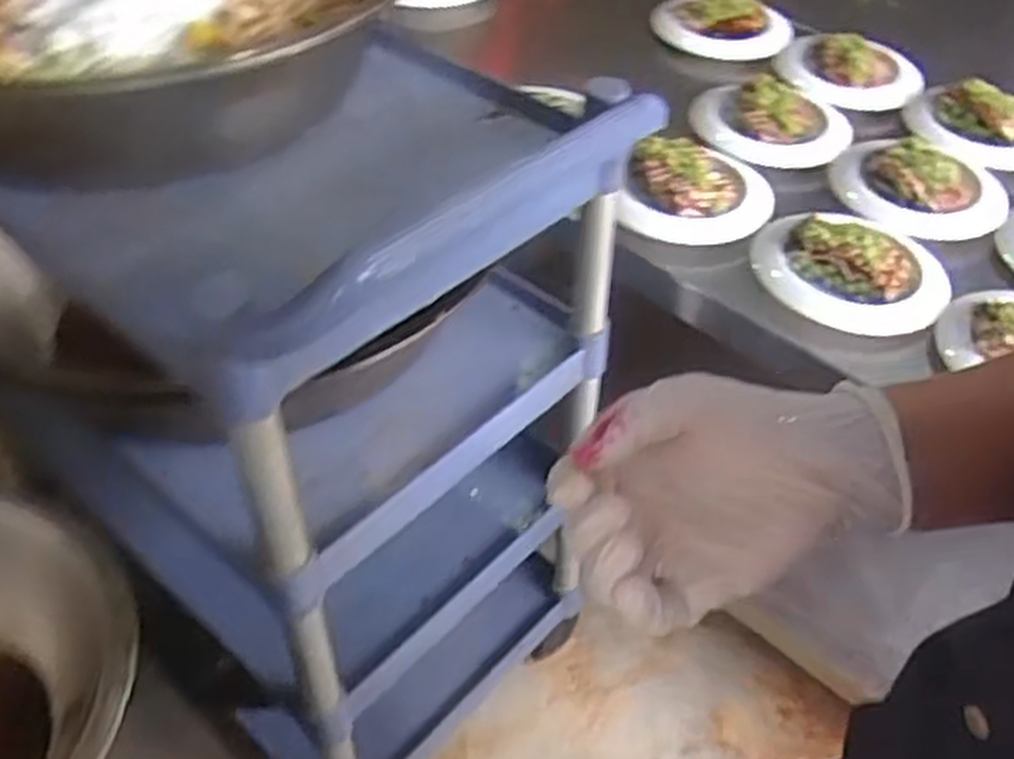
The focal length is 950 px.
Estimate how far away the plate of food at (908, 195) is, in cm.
137.6
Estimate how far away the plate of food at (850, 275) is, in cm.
121.3
